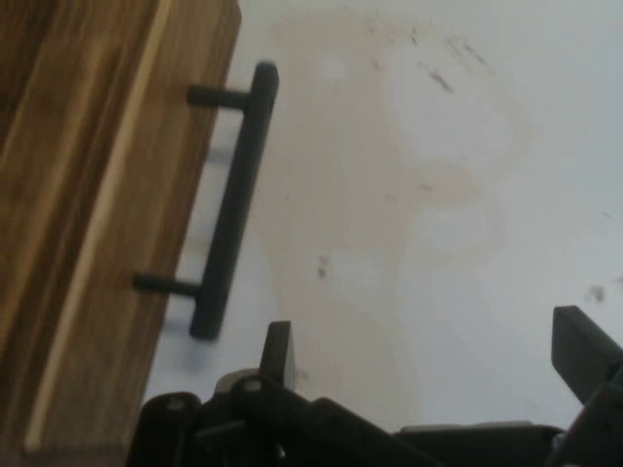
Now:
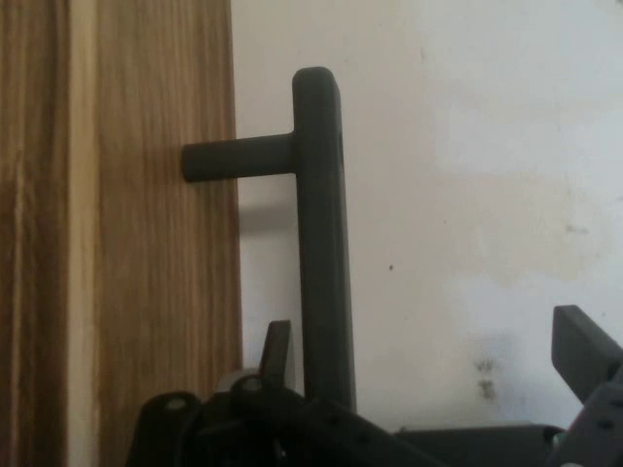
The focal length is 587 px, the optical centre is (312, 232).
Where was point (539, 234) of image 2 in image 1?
[372, 199]
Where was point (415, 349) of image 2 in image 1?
[288, 247]
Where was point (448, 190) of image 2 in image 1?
[330, 165]
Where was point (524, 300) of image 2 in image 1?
[355, 231]
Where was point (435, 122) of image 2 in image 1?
[333, 128]
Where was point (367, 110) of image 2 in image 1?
[298, 113]
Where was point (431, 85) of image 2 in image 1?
[336, 108]
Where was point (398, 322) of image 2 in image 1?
[283, 230]
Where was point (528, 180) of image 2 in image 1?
[374, 169]
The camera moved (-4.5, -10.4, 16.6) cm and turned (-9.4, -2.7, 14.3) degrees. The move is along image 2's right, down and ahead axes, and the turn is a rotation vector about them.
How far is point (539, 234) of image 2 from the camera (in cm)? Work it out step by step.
Match in image 1: (372, 199)
Lens distortion: small
Without the rotation = (372, 199) rotated by (9.4, 2.7, -14.3) degrees = (379, 83)
Shift in x = 379 - 539 = -160 px
Pixels from centre = 379 - 312 = 67 px
Depth = (focal length · move right - pixels from centre · move ahead) / shift = (587 · (-4.5) - 67 · 16.6) / (-160) = (-2641.5 - 1112.2) / (-160) = -3753.7 / (-160) = 23.5 cm
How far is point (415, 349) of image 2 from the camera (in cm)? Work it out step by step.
Match in image 1: (288, 247)
Lens distortion: small
Without the rotation = (288, 247) rotated by (9.4, 2.7, -14.3) degrees = (308, 153)
Shift in y = 153 - 349 = -196 px
Pixels from centre = 153 - 232 = -79 px
Depth = (focal length · move down - pixels from centre · move ahead) / shift = (587 · (-10.4) - (-79) · 16.6) / (-196) = (-6104.8 - (-1311.4)) / (-196) = -4793.4 / (-196) = 24.5 cm
